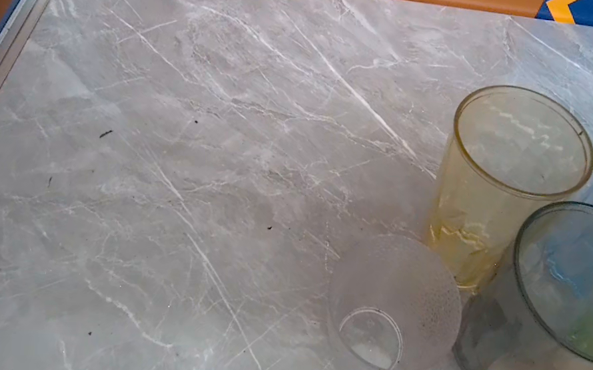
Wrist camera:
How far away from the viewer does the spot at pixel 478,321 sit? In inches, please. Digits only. 10.8
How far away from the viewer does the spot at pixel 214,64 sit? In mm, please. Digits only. 472
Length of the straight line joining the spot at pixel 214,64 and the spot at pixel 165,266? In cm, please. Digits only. 20.6
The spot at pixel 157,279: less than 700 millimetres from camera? Yes
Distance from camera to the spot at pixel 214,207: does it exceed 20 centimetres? Yes
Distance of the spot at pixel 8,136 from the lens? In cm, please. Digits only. 42.2
